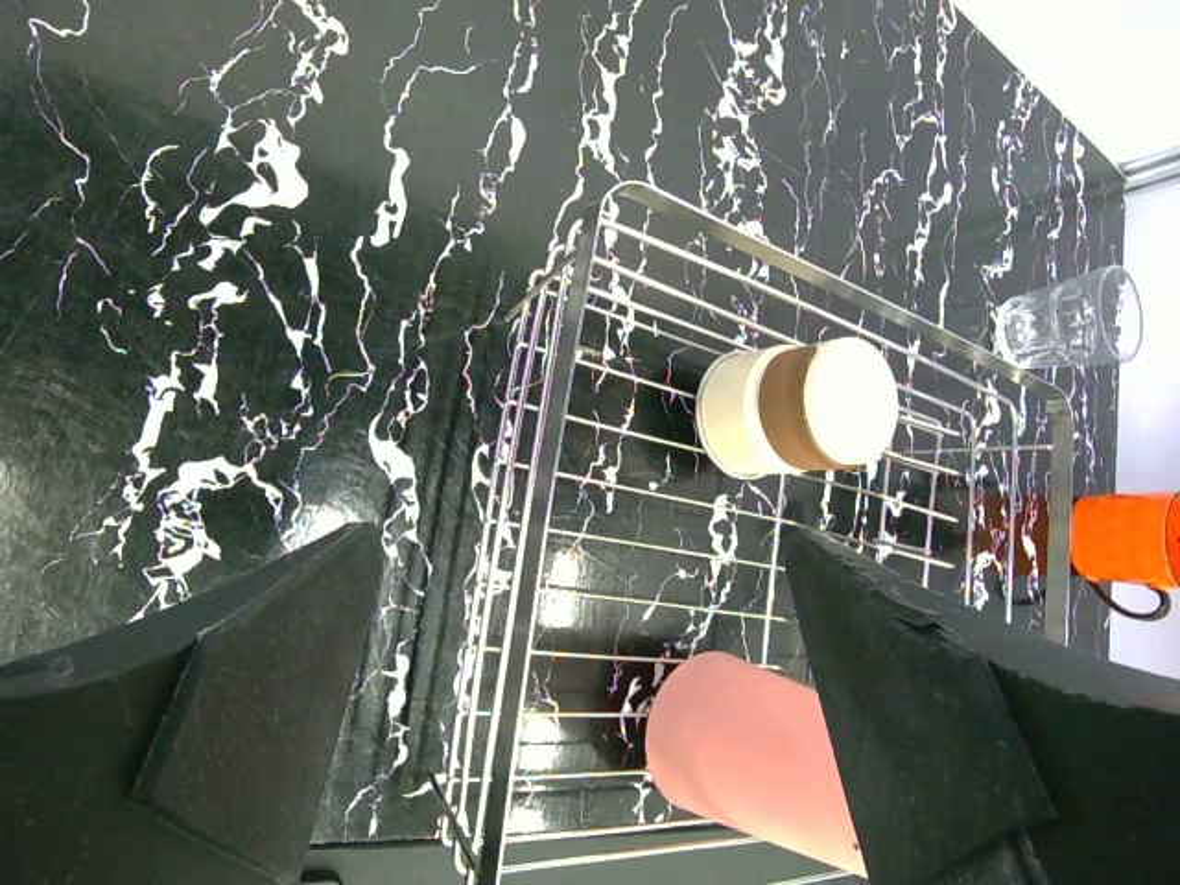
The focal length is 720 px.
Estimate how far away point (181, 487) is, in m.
0.297
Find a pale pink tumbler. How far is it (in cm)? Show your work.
Pixel: (740, 747)
Opposite edges: (742, 830), (800, 684)
Span in pixels = sqrt((800 - 742)**2 + (830 - 684)**2) = 157 px
Actual span ~ 7.2 cm
Distance = focal length * actual span / span in pixels = 720 * 7.2 / 157 = 33.0 cm
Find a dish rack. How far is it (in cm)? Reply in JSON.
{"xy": [629, 561], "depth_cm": 41.9}
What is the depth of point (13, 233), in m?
0.271
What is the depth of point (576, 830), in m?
0.389
